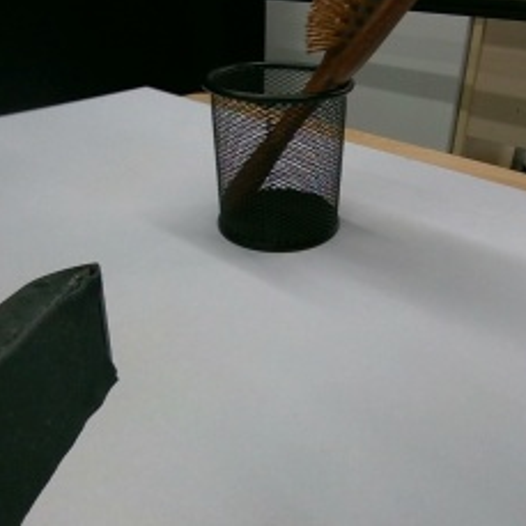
Q1. Versus the cup, is the wooden paddle hairbrush further right or further left in the image?
(A) left (B) right
A1. (B) right

Q2. To get the cup to the wooden paddle hairbrush, which way does it have to go in the frame: down or up?
(A) up (B) down
A2. (A) up

Q3. Is the cup too wide for gripper fingers that max out at 20 cm?
(A) No (B) Yes
A3. (A) No

